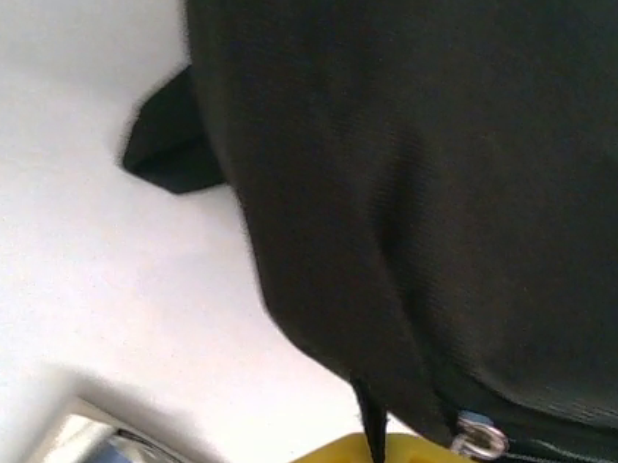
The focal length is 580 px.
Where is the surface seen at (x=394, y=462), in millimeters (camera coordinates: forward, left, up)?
(79, -12, -32)

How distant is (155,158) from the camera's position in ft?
0.680

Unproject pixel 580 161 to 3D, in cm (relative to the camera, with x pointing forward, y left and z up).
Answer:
(17.5, -8.6, 2.2)

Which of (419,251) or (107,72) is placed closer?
(419,251)

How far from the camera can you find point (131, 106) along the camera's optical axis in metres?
0.220

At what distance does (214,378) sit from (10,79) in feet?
0.418

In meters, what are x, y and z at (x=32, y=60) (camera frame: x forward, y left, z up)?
(0.215, 0.097, 0.060)

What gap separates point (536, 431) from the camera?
15.6cm

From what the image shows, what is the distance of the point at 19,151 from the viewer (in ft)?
0.695

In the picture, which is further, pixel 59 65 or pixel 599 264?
pixel 59 65

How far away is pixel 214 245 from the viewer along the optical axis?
0.221m

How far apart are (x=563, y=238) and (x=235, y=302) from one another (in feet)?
0.393

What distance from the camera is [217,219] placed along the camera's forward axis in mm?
223

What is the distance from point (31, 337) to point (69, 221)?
4.2 cm

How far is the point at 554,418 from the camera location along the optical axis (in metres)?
0.159

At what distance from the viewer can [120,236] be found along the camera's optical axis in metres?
0.215

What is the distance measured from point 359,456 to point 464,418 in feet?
0.268

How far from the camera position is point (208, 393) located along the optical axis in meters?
0.216

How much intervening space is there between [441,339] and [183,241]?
106mm

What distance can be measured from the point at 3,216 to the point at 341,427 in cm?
14.4

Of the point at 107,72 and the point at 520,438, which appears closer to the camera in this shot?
the point at 520,438
